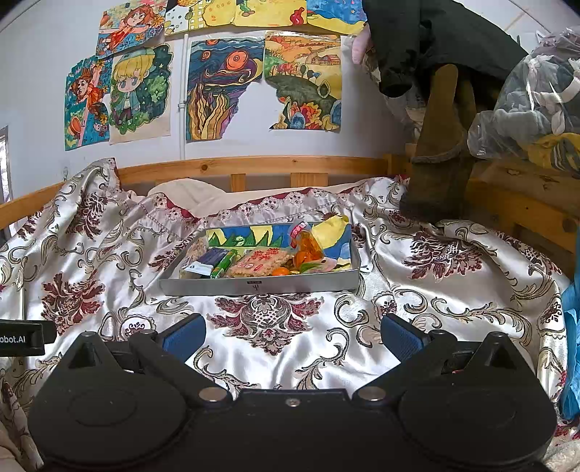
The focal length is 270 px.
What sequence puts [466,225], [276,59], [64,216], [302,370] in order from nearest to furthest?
[302,370]
[466,225]
[64,216]
[276,59]

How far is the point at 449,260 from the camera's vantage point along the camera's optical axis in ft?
1.302

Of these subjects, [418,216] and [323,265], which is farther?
[418,216]

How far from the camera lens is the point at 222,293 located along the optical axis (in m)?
0.442

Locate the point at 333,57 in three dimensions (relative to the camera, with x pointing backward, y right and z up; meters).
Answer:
(-0.747, 0.136, 0.658)

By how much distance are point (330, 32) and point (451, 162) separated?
66.5 cm

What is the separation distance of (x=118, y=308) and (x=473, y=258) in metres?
0.578

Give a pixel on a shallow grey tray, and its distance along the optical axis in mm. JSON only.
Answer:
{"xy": [261, 285], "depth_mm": 429}

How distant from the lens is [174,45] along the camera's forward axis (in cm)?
67.3

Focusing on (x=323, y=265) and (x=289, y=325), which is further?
(x=323, y=265)

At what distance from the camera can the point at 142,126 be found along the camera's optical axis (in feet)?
2.532

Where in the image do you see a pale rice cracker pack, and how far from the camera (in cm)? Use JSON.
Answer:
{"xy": [259, 263], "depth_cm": 46.5}

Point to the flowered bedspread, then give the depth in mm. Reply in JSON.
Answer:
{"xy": [453, 301], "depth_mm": 374}

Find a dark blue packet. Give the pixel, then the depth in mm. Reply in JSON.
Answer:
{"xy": [208, 260], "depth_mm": 491}

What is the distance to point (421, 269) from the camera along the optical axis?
424 millimetres

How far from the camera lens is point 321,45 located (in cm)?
72.8

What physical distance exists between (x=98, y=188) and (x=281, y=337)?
0.665m

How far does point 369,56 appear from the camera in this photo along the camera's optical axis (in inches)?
23.16

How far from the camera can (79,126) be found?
72.4cm

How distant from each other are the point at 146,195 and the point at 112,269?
451mm

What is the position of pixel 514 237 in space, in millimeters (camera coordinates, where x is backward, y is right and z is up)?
(-380, 411, 25)
